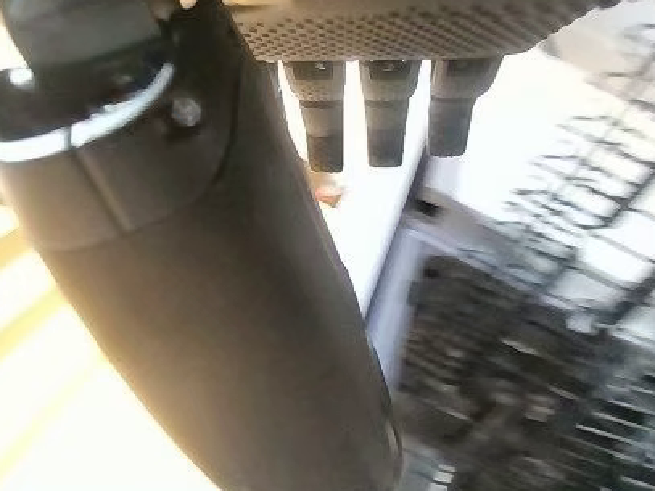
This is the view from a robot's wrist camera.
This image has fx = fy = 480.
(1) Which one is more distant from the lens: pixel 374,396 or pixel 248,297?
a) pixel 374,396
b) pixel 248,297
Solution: a)
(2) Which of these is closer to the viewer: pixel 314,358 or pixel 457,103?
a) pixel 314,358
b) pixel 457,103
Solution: a)
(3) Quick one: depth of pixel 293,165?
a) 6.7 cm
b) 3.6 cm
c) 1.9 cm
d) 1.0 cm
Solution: a)
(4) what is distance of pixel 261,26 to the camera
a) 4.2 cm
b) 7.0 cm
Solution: b)
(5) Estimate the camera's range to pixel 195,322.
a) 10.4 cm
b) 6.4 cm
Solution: b)
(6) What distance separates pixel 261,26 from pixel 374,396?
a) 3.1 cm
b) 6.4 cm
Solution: b)
